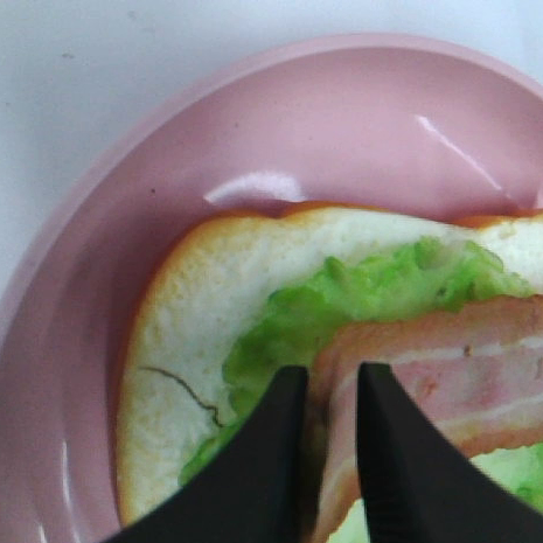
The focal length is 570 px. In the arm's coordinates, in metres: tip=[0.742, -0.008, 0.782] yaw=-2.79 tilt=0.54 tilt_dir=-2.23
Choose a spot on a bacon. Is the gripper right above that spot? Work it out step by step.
Bacon: at (508, 373)
Where the gripper would land: (251, 352)
Error right in the image ≈ 0.062 m
Error up in the image ≈ -0.003 m
Image right, in the arm's axes = (cos(yaw), sin(yaw)) = (cos(-2.79), sin(-2.79)) = (-0.939, -0.344)
Image up, in the arm's axes = (-sin(yaw), cos(yaw)) = (0.344, -0.939)
Move = error right × image right + error up × image up = 0.062 × (-0.939, -0.344) + (-0.003) × (0.344, -0.939) = (-0.059, -0.019) m
New position = tip + move = (0.742, -0.008) + (-0.059, -0.019) = (0.683, -0.027) m
Distance to move = √((-0.059)² + (-0.019)²) = 0.062 m
Lined up (within 0.02 m)? 0.062 ≥ 0.02, so no
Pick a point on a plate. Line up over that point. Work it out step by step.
Plate: at (415, 125)
Where the gripper would land: (251, 352)
Error right in the image ≈ 0.048 m
Error up in the image ≈ 0.066 m
Image right, in the arm's axes = (cos(yaw), sin(yaw)) = (cos(-2.79), sin(-2.79)) = (-0.939, -0.344)
Image up, in the arm's axes = (-sin(yaw), cos(yaw)) = (0.344, -0.939)
Move = error right × image right + error up × image up = 0.048 × (-0.939, -0.344) + 0.066 × (0.344, -0.939) = (-0.022, -0.078) m
New position = tip + move = (0.742, -0.008) + (-0.022, -0.078) = (0.720, -0.086) m
Distance to move = √((-0.022)² + (-0.078)²) = 0.081 m
Lined up before moving (within 0.02 m)? 0.081 ≥ 0.02, so no
